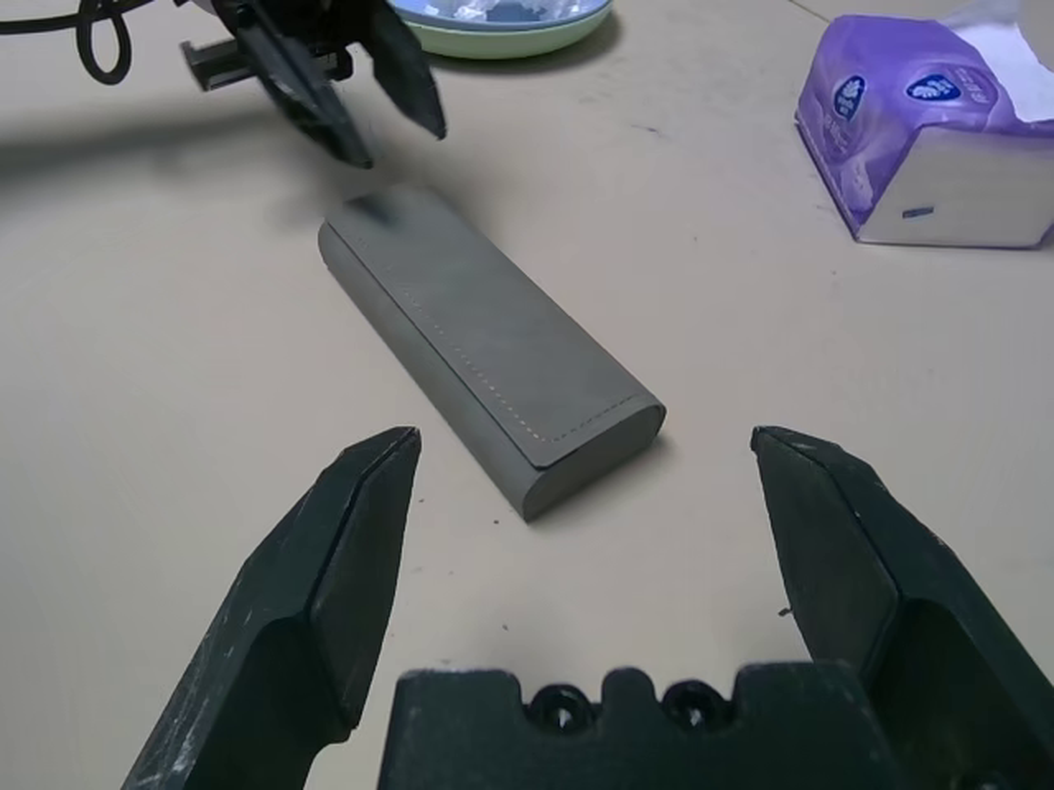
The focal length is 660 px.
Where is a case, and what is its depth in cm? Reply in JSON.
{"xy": [486, 354], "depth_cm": 21.5}
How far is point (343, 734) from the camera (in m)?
0.09
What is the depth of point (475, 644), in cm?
17.8
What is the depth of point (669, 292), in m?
0.28
